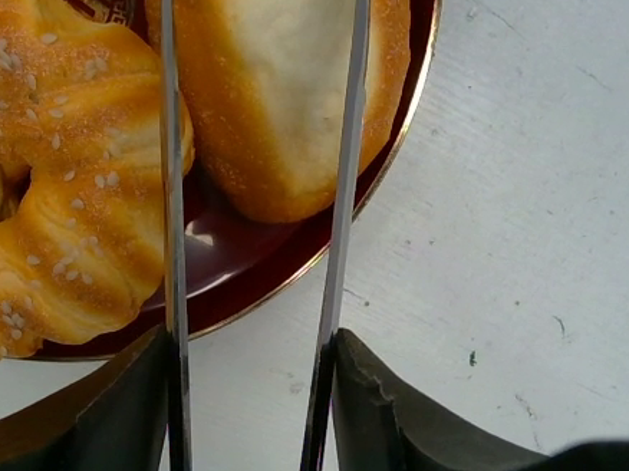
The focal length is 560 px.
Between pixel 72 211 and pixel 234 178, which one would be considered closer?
pixel 72 211

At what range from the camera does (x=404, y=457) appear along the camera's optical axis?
0.069 m

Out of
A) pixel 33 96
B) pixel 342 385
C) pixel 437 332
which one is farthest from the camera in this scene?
pixel 437 332

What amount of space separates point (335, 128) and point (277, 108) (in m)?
0.022

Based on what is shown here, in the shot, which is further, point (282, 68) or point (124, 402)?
point (282, 68)

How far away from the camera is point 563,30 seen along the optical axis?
248 millimetres

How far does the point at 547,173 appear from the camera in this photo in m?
0.262

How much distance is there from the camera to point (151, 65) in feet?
0.585

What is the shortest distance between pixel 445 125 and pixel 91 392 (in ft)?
0.655

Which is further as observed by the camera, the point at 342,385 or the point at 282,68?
the point at 282,68

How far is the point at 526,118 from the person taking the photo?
255 mm

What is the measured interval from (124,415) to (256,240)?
16.0 cm

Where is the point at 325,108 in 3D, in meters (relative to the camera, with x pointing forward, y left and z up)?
(0.192, -0.003, 0.042)

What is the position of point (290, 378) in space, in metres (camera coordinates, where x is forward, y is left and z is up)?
(0.275, 0.012, -0.071)

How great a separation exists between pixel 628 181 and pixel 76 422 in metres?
0.263

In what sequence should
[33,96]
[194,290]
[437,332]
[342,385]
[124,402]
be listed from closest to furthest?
[124,402] → [342,385] → [33,96] → [194,290] → [437,332]

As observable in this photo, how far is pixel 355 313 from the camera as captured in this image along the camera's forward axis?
0.886ft

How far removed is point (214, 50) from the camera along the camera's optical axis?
0.581 feet

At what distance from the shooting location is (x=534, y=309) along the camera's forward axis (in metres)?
0.277

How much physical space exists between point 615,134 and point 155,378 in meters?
0.231

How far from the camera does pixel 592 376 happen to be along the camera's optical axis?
11.37 inches

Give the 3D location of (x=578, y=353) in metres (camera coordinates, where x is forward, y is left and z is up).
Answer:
(0.285, -0.131, -0.059)

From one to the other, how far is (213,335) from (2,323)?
10.0cm
